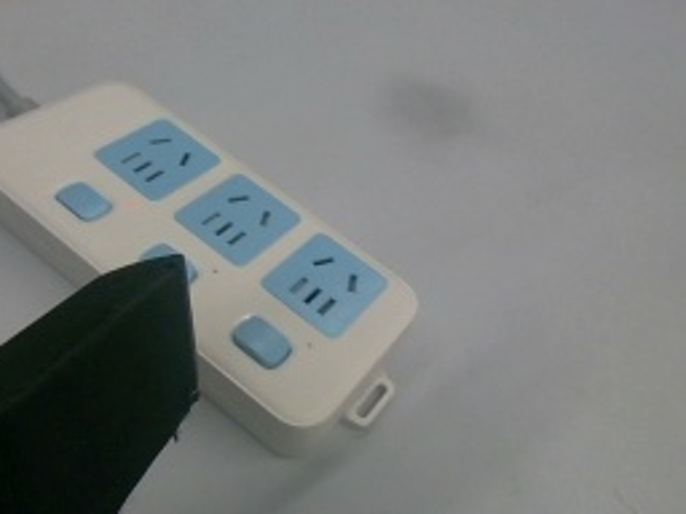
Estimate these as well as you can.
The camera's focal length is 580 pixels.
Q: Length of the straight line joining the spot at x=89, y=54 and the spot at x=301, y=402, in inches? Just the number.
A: 8.8
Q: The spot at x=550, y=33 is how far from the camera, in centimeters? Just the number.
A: 41.6
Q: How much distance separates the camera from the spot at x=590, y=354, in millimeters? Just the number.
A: 247
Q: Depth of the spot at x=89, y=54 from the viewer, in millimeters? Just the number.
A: 308
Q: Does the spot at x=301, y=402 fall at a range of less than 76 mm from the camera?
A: nope
